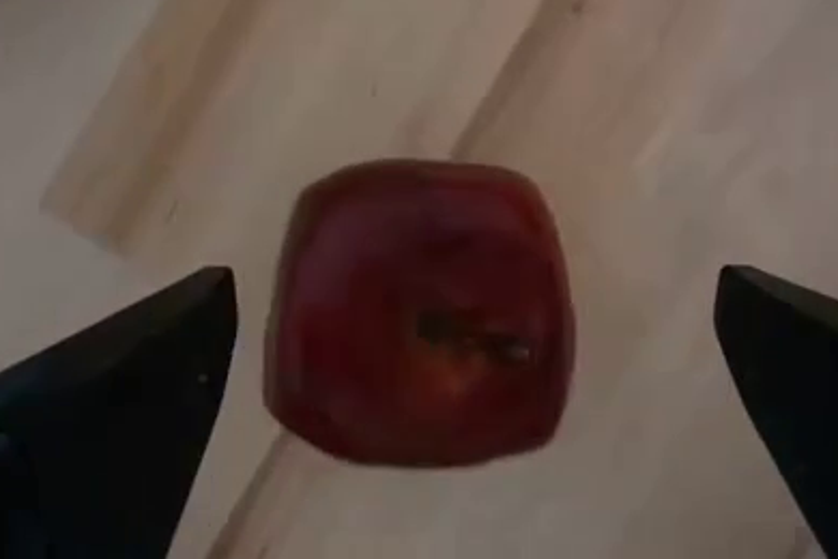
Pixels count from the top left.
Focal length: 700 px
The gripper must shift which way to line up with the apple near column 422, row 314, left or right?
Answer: It's left for the apple near column 422, row 314.
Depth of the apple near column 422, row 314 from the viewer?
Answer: 117mm, roughly.
